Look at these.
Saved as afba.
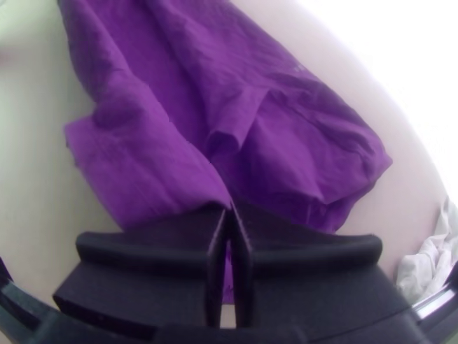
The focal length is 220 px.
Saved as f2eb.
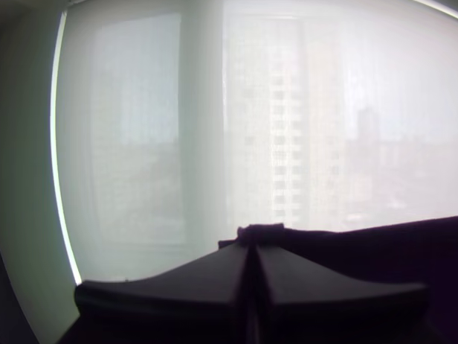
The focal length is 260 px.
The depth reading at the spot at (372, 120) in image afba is 28.4 cm.
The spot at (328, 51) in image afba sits 30.5 cm from the camera.
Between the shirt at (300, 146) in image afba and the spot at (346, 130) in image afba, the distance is 5.9 cm.
